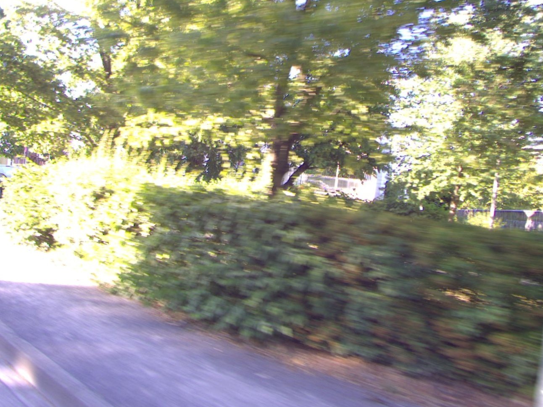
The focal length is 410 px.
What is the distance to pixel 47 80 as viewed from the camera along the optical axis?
840cm

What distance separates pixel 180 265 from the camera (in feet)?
15.6

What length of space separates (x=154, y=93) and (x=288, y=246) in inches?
71.4

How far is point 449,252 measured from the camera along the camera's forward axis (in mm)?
3376

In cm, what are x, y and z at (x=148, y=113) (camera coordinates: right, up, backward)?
(-125, 89, -421)

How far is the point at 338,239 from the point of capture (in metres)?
3.66

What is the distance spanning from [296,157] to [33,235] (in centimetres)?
496

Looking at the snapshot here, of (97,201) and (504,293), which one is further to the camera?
(97,201)

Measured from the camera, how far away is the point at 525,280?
3.15m

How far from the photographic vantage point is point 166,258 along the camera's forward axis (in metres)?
5.23

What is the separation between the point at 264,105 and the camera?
4549 millimetres

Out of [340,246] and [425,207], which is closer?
[340,246]

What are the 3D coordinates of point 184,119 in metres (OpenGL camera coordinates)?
(-0.97, 0.89, -4.58)

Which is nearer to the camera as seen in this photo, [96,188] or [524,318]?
[524,318]

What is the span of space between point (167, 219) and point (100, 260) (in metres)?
1.25

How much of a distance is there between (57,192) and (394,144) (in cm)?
548

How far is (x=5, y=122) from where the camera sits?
29.7 feet

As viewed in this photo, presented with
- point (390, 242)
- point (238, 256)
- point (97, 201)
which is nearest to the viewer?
point (390, 242)

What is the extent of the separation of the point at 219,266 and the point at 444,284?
2.03m

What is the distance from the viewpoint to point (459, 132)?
23.6 ft

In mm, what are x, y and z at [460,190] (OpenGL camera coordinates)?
(8207, 548, -18335)

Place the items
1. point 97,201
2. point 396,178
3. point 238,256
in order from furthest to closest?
point 396,178, point 97,201, point 238,256

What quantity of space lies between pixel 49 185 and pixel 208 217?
458 cm
